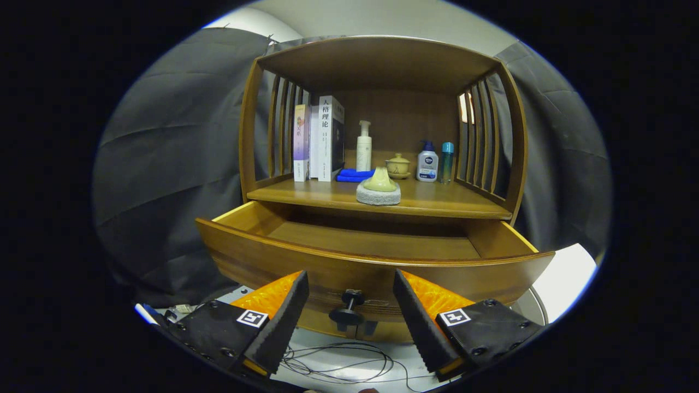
Identify whichever of the surface at (x=238, y=180) and the surface at (x=454, y=278) lies farther from the camera. -> the surface at (x=238, y=180)
Is the surface at (x=441, y=208) further back in the scene than the surface at (x=296, y=120)? -> nope
what is distance between the surface at (x=238, y=180) and the surface at (x=454, y=278)
In mm, please. -> 1037 mm
From this vantage point, how far off is the surface at (x=213, y=141)? In mm, please. -> 647 mm
distance camera the surface at (x=427, y=268)
In mm, please. -> 140 mm
How far away does the surface at (x=375, y=153) sit from the point where this was shot? In mm, please. -> 596 mm
Q: distance between the surface at (x=441, y=208) and the surface at (x=296, y=120)? In mm, please. -> 418 mm
I need the actual distance from the surface at (x=213, y=141) to the surface at (x=427, y=268), not the on-screen one. In mm, please. -> 1024 mm
